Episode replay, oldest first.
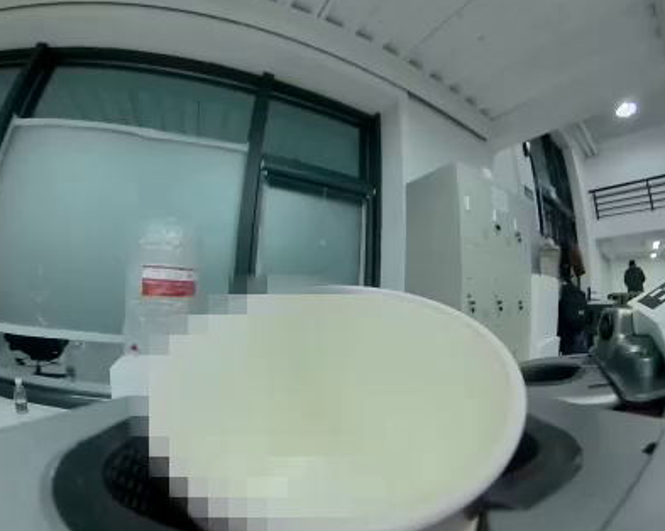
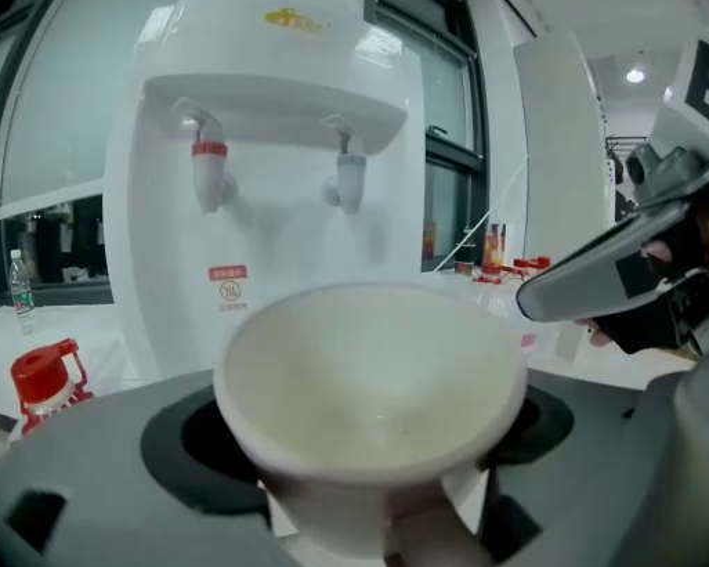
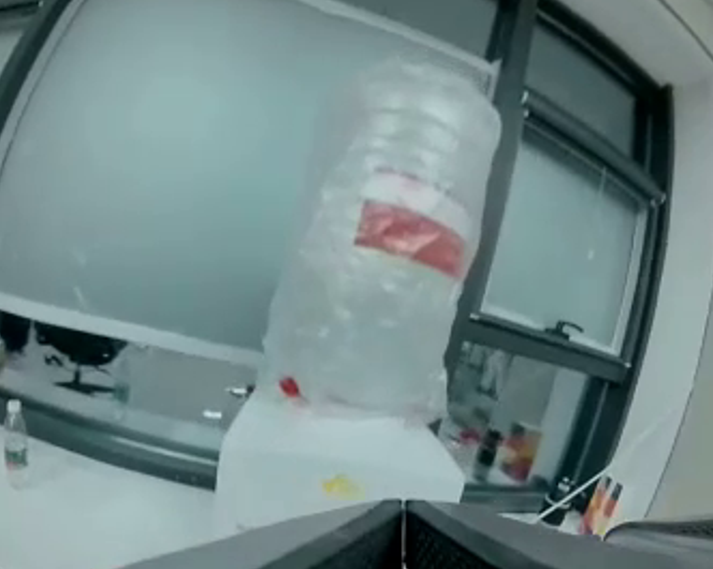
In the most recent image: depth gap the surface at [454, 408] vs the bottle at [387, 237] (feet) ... 2.4
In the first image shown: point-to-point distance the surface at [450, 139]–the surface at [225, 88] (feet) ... 5.9
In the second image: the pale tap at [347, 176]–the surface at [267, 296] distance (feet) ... 0.4
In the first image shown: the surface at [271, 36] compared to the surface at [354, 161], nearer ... surface at [271, 36]
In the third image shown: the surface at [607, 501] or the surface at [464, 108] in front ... surface at [464, 108]
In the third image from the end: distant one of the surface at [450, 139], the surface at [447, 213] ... surface at [450, 139]
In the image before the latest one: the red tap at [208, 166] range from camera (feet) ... 0.4
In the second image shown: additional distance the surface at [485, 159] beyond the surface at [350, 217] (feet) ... 2.6
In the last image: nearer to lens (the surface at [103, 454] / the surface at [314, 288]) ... surface at [314, 288]
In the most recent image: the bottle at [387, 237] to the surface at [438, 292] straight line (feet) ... 0.3
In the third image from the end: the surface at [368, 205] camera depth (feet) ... 5.9
